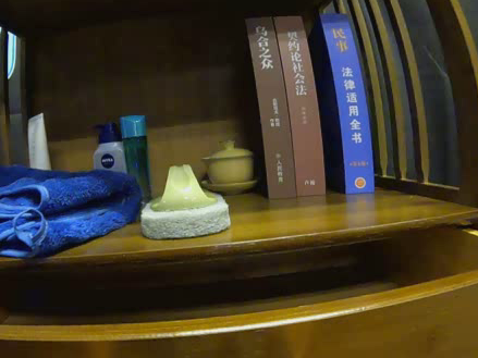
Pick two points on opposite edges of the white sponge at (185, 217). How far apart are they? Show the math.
Actual size ~ 7.0 cm
Edge pixels: (140, 225), (228, 210)
Size in pixels = sqrt((228 - 140)**2 + (225 - 210)**2) = 89 px
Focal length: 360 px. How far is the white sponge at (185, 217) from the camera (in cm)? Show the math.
Distance = focal length * actual size / size in pixels = 360 * 7.0 / 89 = 28.3 cm
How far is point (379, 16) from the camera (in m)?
0.34
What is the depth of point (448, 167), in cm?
73.2
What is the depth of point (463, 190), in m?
0.26
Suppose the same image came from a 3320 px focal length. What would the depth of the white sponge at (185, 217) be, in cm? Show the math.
Distance = focal length * actual size / size in pixels = 3320 * 7.0 / 89 = 261.1 cm
